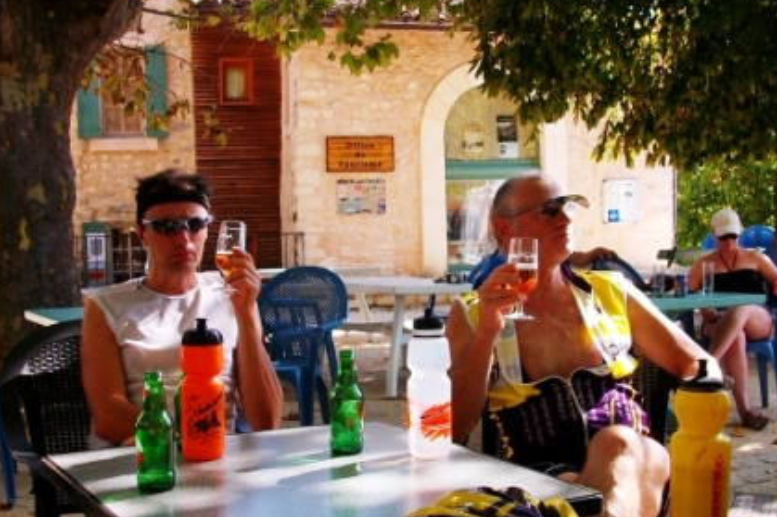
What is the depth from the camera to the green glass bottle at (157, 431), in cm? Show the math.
Opposite edges: (150, 371), (157, 492)
Actual size across the line of sight ≈ 25.4 cm
Size in the image = √((157 − 150)² + (492 − 371)²) = 121 px
Focal length ≈ 1060 px
Distance = focal length × actual size / size in the image = 1060 × 25.4 / 121 = 222.5 cm
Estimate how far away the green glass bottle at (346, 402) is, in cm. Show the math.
Opposite edges: (346, 348), (346, 455)
Actual size across the line of sight ≈ 25.6 cm
Size in the image = 455 − 348 = 107 px
Distance = focal length × actual size / size in the image = 1060 × 25.6 / 107 = 253.6 cm
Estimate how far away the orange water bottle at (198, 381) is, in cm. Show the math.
Opposite edges: (201, 318), (200, 461)
Actual size across the line of sight ≈ 32.5 cm
Size in the image = √((201 − 200)² + (461 − 318)²) = 143 px
Distance = focal length × actual size / size in the image = 1060 × 32.5 / 143 = 240.9 cm
